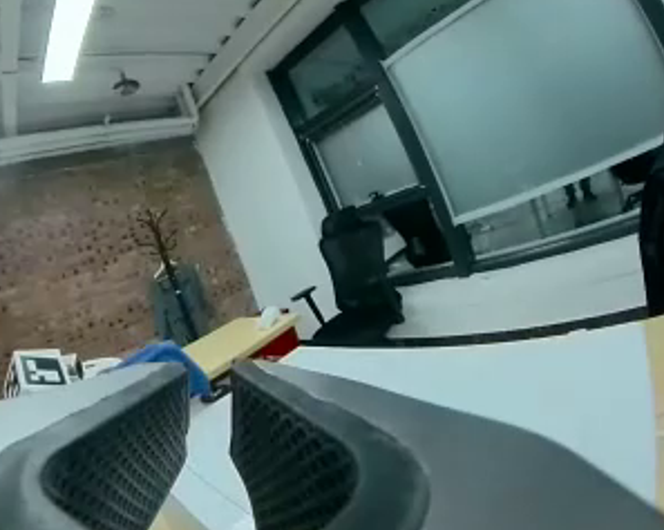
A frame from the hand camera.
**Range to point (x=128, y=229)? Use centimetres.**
270.5 cm

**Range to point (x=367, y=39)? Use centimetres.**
231.9 cm

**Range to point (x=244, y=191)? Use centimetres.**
318.9 cm

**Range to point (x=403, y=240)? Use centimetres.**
283.8 cm

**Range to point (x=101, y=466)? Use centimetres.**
7.0 cm

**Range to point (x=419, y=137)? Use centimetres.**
242.7 cm

